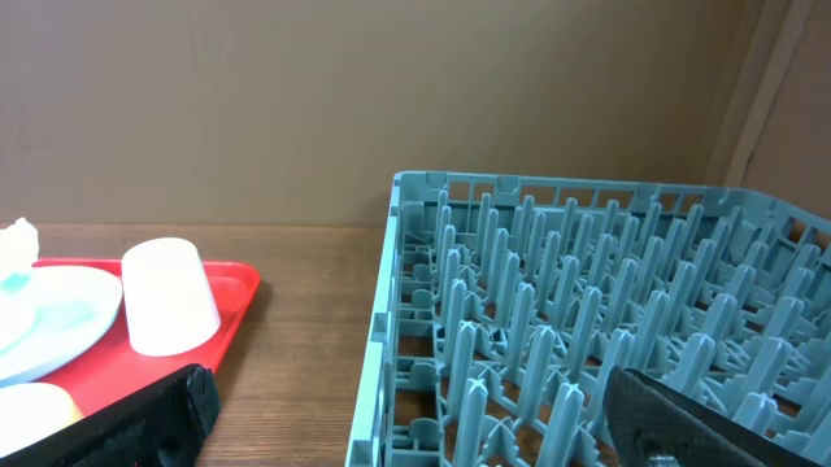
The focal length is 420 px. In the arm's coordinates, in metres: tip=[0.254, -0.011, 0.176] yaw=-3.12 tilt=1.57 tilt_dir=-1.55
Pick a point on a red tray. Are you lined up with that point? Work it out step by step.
Red tray: pixel (111, 371)
Spot straight below the gripper: below the picture
Error right in the picture ≈ -0.237 m
Error up in the picture ≈ 0.190 m
Picture right, in the arm's axes = (cos(yaw), sin(yaw)) = (cos(-3.12), sin(-3.12)) = (-1.000, -0.022)
Picture up, in the arm's axes = (-sin(yaw), cos(yaw)) = (0.022, -1.000)
Move = error right · picture right + error up · picture up = -0.237 · (-1.000, -0.022) + 0.190 · (0.022, -1.000) = (0.241, -0.185) m
New position = tip + move = (0.254, -0.011) + (0.241, -0.185) = (0.495, -0.196) m
Distance to move = √(0.241² + (-0.185)²) = 0.304 m
Lined up (within 0.02 m)? 0.304 ≥ 0.02, so no
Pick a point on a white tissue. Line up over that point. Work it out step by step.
White tissue: pixel (21, 244)
Spot straight below the gripper: below the picture
Error right in the picture ≈ -0.342 m
Error up in the picture ≈ 0.259 m
Picture right, in the arm's axes = (cos(yaw), sin(yaw)) = (cos(-3.12), sin(-3.12)) = (-1.000, -0.022)
Picture up, in the arm's axes = (-sin(yaw), cos(yaw)) = (0.022, -1.000)
Move = error right · picture right + error up · picture up = -0.342 · (-1.000, -0.022) + 0.259 · (0.022, -1.000) = (0.348, -0.251) m
New position = tip + move = (0.254, -0.011) + (0.348, -0.251) = (0.602, -0.262) m
Distance to move = √(0.348² + (-0.251)²) = 0.429 m
Lined up before the move (within 0.02 m)? 0.429 ≥ 0.02, so no
